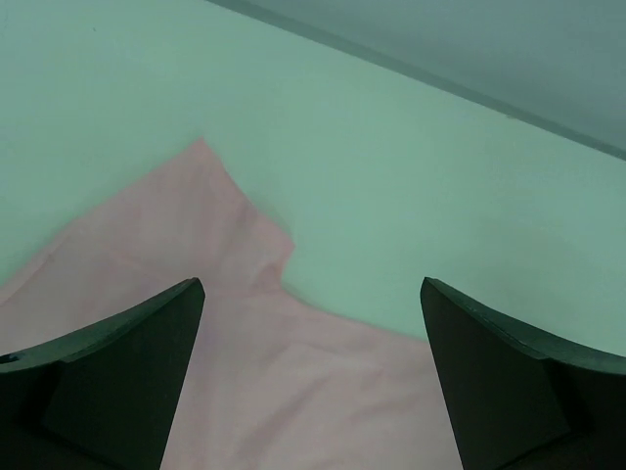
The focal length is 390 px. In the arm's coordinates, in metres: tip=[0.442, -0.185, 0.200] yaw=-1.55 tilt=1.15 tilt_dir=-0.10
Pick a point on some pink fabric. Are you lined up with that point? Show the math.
Pink fabric: pixel (294, 387)
Spot straight below the gripper: (257, 313)
Error right in the image ≈ 0.034 m
Error up in the image ≈ -0.060 m
Image right, in the arm's axes = (cos(yaw), sin(yaw)) = (cos(-1.55), sin(-1.55)) = (0.021, -1.000)
Image up, in the arm's axes = (-sin(yaw), cos(yaw)) = (1.000, 0.021)
Move = error right × image right + error up × image up = 0.034 × (0.021, -1.000) + (-0.060) × (1.000, 0.021) = (-0.059, -0.035) m
New position = tip + move = (0.442, -0.185) + (-0.059, -0.035) = (0.383, -0.220) m
Distance to move = √((-0.059)² + (-0.035)²) = 0.069 m
Lined up (within 0.02 m)? 0.069 ≥ 0.02, so no
